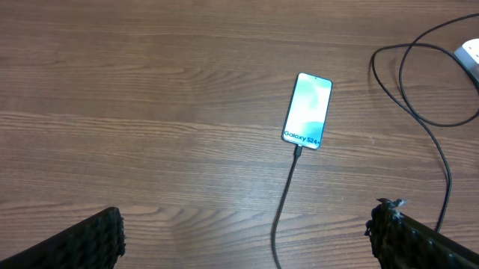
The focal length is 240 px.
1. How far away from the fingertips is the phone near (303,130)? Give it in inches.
15.9
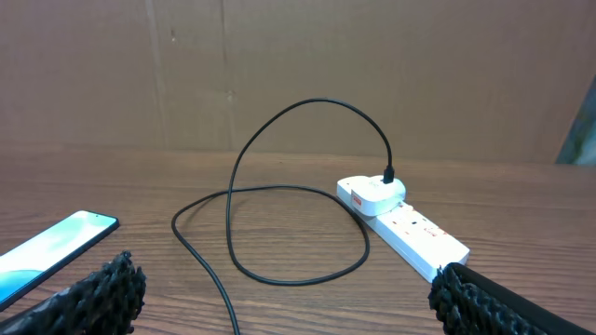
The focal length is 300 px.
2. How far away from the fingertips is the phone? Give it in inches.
15.3
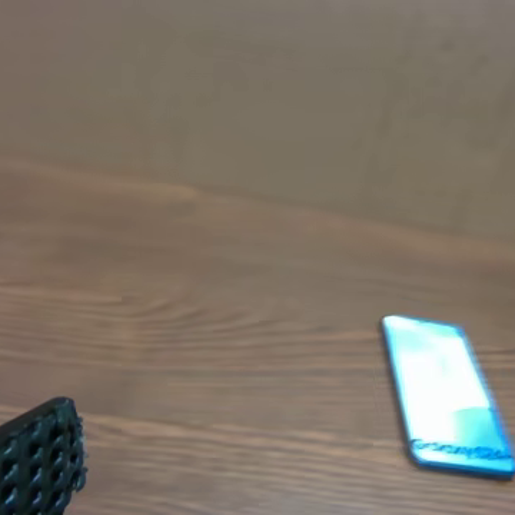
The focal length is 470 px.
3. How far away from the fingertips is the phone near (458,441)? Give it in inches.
10.4
